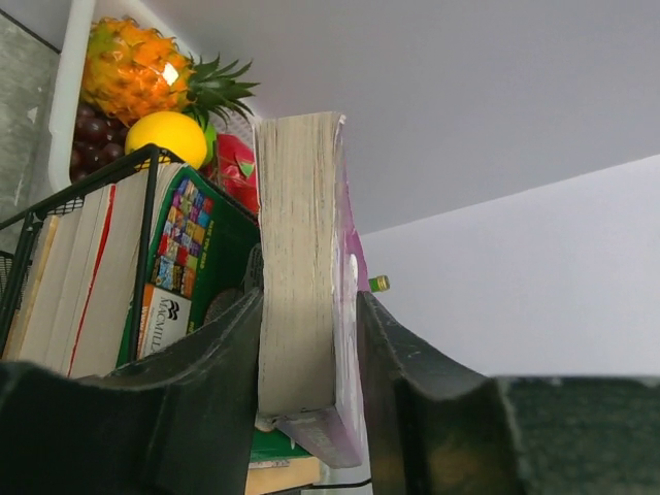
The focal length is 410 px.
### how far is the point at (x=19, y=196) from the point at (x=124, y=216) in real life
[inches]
About 10.3 in

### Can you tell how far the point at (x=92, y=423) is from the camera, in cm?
About 4.4 cm

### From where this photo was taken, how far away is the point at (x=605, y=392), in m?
About 0.033 m

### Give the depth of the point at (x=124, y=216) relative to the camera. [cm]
About 18.1 cm

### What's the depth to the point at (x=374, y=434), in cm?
About 9.0 cm

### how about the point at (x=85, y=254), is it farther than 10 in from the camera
No

